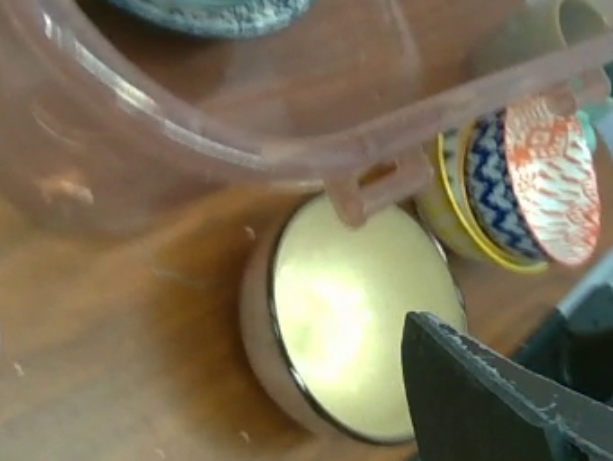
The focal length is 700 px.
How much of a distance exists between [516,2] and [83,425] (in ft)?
1.852

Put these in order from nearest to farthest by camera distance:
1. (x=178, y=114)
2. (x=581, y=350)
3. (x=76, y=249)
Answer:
(x=178, y=114)
(x=76, y=249)
(x=581, y=350)

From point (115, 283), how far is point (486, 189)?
0.218 metres

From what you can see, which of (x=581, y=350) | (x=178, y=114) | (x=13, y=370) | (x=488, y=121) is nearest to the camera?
(x=178, y=114)

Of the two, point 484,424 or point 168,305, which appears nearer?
point 484,424

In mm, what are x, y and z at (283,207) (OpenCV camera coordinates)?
(-15, -14, 419)

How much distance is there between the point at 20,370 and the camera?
29.6cm

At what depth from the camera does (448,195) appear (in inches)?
17.19

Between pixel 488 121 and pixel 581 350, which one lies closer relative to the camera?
pixel 488 121

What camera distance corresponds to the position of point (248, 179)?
208 millimetres

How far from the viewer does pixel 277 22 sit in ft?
1.242

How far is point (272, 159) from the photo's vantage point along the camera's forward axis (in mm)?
208

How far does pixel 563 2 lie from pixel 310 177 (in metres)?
0.401

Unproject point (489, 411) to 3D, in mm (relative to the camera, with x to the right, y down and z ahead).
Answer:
(26, 26, 103)

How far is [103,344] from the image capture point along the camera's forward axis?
324mm

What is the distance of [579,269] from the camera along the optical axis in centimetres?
60.3

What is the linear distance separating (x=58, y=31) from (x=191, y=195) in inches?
8.10

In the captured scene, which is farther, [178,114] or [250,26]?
[250,26]

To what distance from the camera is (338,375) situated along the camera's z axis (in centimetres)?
38.5

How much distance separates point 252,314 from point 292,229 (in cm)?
4.7

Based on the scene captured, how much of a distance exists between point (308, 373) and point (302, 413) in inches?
1.82

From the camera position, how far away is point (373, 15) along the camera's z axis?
52.9 centimetres

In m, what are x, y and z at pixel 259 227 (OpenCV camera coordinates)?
(-0.027, -0.002, 0.404)
